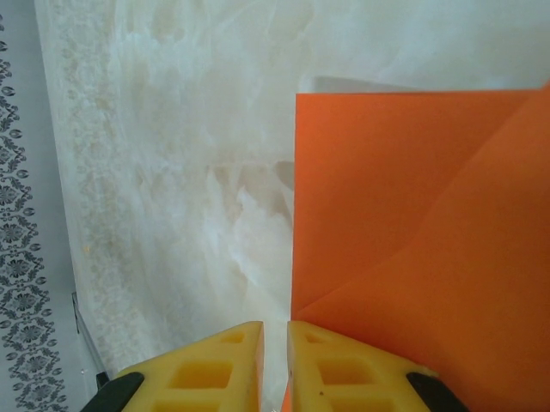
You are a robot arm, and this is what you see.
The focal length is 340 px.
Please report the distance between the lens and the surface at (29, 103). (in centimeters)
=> approximately 48.1 centimeters
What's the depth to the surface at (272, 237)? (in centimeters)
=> approximately 10.4 centimeters
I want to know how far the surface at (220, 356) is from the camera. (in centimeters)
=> approximately 7.0 centimeters
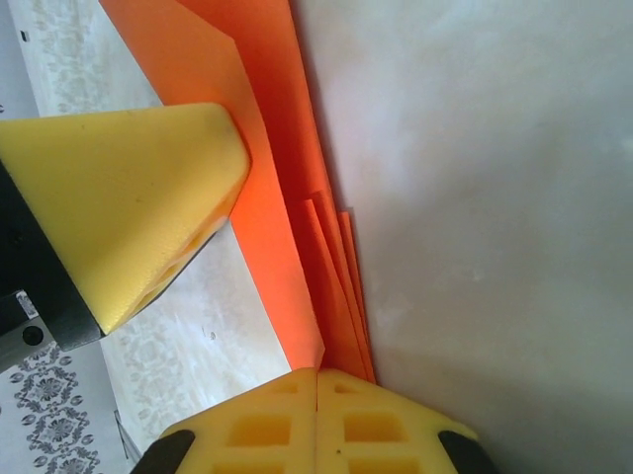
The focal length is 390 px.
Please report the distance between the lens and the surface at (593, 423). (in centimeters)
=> approximately 5.2 centimeters
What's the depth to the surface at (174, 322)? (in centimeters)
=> approximately 19.9 centimeters
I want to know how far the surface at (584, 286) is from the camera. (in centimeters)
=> approximately 4.9 centimeters
